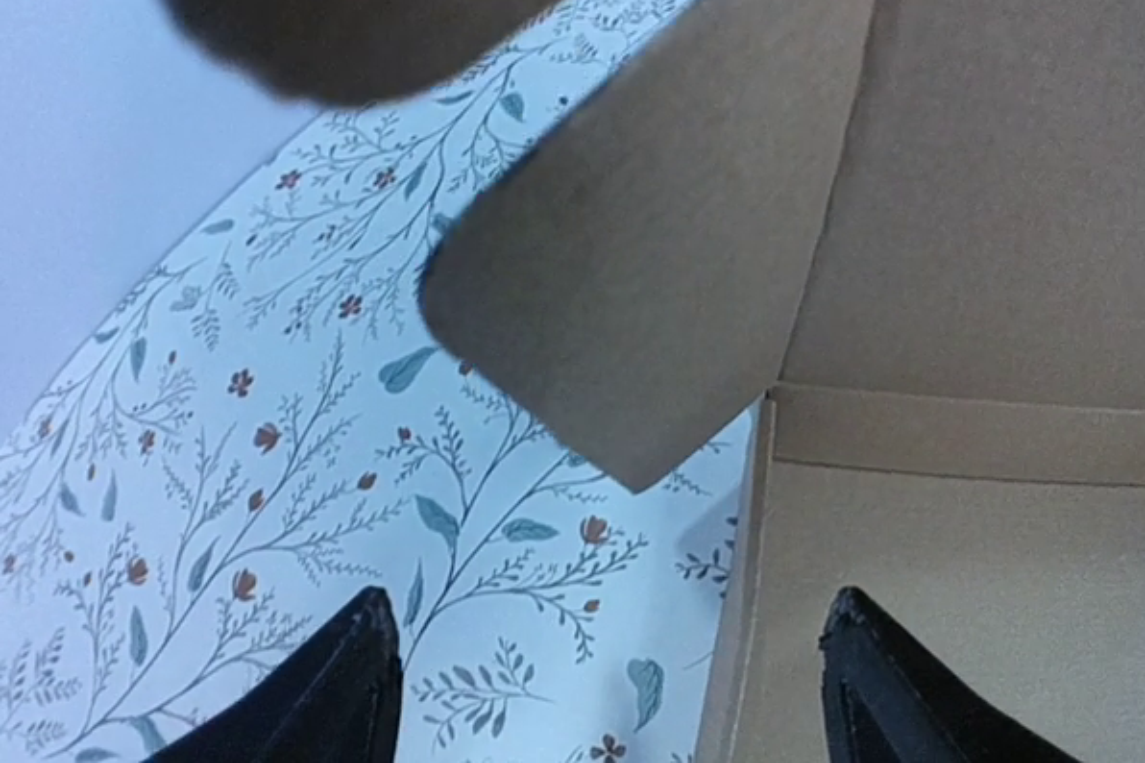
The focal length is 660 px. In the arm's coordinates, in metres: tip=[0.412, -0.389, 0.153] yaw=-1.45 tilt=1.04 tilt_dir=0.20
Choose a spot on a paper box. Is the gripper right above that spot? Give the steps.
Paper box: pixel (903, 195)
Going straight down, the gripper lands at: (661, 662)
Error right in the picture ≈ 0.066 m
Error up in the picture ≈ 0.088 m
Picture right, in the arm's axes = (cos(yaw), sin(yaw)) = (cos(-1.45), sin(-1.45)) = (0.121, -0.993)
Picture up, in the arm's axes = (-sin(yaw), cos(yaw)) = (0.993, 0.121)
Move = error right · picture right + error up · picture up = 0.066 · (0.121, -0.993) + 0.088 · (0.993, 0.121) = (0.095, -0.055) m
Goal = tip + move = (0.412, -0.389) + (0.095, -0.055) = (0.507, -0.444) m
Distance to move = √(0.095² + (-0.055)²) = 0.110 m
Lined up (within 0.02 m)? 0.110 ≥ 0.02, so no
